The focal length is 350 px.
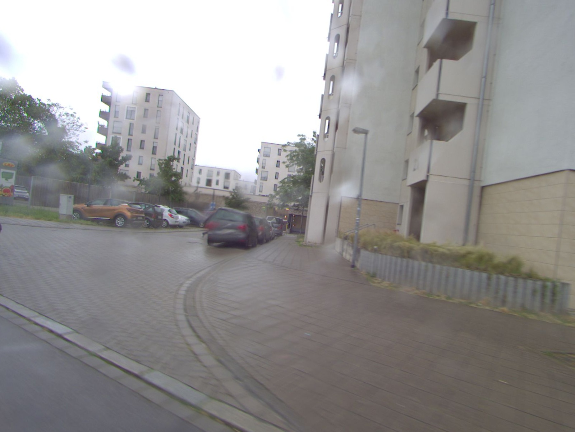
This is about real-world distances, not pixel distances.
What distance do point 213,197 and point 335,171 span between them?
4877 cm

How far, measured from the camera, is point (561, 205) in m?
7.90

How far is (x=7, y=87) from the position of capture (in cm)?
6754

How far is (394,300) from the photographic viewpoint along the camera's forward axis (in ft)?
24.7

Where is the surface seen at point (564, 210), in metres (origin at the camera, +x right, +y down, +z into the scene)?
(6.33, -0.12, 7.79)

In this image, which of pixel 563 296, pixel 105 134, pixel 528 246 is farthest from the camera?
pixel 105 134

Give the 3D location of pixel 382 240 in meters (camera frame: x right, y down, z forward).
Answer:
(3.03, 0.74, 11.03)

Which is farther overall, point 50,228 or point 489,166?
point 50,228

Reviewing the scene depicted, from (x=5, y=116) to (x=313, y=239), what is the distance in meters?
69.0

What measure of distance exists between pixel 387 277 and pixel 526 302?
334 cm

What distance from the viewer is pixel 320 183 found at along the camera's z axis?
2329 centimetres

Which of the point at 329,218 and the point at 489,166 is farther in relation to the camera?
the point at 329,218

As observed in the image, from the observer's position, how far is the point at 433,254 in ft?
29.3

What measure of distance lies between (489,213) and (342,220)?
10917 mm

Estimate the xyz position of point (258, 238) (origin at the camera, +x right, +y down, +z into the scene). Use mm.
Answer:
(-1502, 1168, 18657)

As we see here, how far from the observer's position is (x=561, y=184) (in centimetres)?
799

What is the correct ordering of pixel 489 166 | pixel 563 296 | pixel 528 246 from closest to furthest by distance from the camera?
pixel 563 296 → pixel 528 246 → pixel 489 166

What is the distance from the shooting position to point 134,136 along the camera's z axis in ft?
224

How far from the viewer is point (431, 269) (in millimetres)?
8742

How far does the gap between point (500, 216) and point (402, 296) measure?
477cm

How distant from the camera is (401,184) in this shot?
21.4m

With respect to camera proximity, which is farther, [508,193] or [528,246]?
[508,193]

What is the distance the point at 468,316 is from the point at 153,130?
69.7 metres
